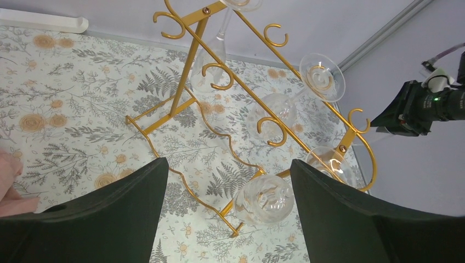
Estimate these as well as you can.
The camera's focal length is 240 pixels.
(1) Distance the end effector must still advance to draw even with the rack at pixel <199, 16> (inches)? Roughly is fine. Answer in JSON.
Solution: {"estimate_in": 8}
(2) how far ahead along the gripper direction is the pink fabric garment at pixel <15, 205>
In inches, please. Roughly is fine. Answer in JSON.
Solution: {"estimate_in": 3}
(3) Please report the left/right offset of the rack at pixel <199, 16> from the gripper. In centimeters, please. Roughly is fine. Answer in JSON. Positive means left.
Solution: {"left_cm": 4}
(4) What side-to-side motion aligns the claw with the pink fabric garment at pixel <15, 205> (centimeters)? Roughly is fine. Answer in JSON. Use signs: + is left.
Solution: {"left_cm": 34}
